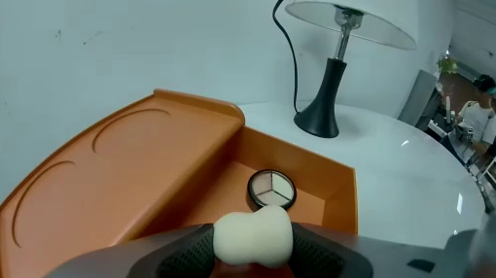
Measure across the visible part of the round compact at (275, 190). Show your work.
Actual span: about 5.1 cm
Edges: (247, 190), (296, 190)
Span in pixels = 296 - 247 = 49 px
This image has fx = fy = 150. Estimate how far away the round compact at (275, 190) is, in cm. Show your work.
Depth = focal length * actual span / span in pixels = 150 * 5.1 / 49 = 15.6 cm
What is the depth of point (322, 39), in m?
0.298
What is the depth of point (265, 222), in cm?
8.4
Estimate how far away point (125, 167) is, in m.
0.088
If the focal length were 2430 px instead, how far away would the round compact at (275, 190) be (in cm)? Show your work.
Depth = focal length * actual span / span in pixels = 2430 * 5.1 / 49 = 252.9 cm
